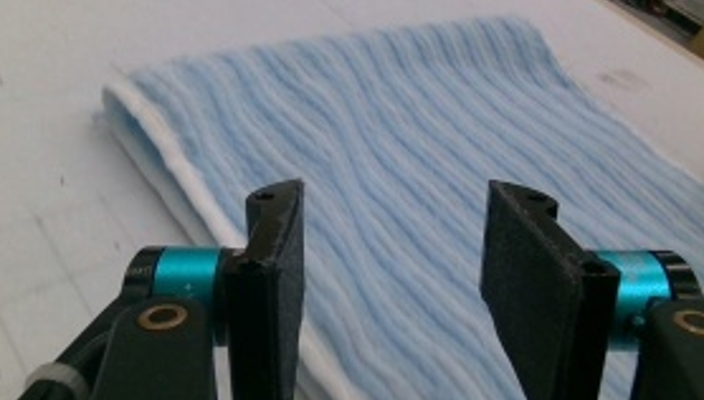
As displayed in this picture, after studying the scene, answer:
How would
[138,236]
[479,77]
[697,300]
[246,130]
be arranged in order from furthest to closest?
[479,77], [246,130], [138,236], [697,300]

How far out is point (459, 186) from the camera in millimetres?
242

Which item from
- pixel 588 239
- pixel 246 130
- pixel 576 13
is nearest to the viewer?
pixel 246 130

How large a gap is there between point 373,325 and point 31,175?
118 millimetres

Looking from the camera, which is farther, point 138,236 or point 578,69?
point 578,69

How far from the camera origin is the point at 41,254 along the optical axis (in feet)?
0.501

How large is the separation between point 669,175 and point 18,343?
327 millimetres

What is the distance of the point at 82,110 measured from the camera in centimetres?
19.9

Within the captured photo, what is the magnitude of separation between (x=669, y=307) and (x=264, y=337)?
0.052 meters

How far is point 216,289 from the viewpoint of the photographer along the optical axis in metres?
0.076

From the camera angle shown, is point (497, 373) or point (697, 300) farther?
point (497, 373)

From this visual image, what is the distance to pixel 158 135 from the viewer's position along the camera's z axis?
7.36 inches

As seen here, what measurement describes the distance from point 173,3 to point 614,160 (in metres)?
0.252

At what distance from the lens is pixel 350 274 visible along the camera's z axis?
0.185 meters

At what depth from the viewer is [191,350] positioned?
0.199 ft

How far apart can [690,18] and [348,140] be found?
3465 mm

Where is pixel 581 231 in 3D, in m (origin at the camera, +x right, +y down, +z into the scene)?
(0.103, 0.014, 0.248)

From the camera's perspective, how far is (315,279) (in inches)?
7.00

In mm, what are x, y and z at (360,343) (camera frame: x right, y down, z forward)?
(3, 43, 166)

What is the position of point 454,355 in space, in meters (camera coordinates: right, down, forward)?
(0.032, 0.049, 0.175)

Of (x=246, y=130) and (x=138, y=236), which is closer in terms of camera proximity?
(x=138, y=236)

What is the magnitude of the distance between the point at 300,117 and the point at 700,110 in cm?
34.2

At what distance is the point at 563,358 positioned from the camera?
75mm
